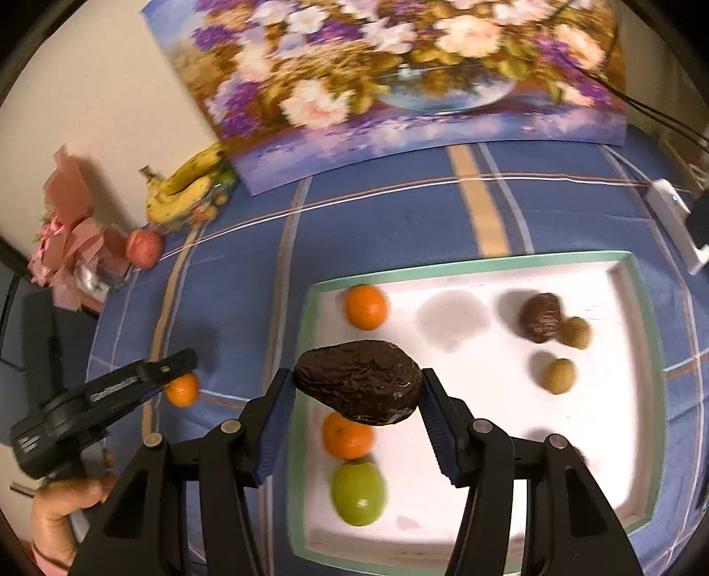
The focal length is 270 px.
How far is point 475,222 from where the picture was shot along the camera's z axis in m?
0.227

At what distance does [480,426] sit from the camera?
0.072 meters

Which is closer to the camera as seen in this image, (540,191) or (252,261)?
(540,191)

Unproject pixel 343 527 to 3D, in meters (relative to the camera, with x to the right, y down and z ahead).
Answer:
(-0.008, 0.180, 0.165)

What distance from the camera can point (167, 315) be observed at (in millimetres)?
347

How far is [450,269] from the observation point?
0.200 meters

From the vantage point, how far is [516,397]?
0.166 metres

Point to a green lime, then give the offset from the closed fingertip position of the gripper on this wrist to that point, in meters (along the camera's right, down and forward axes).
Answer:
(358, 491), offset (0.002, 0.085, 0.017)

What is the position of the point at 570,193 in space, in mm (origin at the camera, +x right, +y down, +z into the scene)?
(233, -119, 204)

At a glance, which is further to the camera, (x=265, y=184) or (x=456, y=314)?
(x=265, y=184)

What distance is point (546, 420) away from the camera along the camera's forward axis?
149 mm

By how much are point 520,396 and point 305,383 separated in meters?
0.156

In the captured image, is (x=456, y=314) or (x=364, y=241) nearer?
(x=456, y=314)

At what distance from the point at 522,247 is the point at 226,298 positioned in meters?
0.324

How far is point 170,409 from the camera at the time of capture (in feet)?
0.905

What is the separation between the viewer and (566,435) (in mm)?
137

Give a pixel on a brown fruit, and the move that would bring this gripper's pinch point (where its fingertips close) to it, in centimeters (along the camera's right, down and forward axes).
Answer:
[540, 316], offset (13.0, -2.8, 2.8)

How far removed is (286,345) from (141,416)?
291 mm

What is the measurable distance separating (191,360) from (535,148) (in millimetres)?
439

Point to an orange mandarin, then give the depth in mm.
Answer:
(348, 437), 168 mm
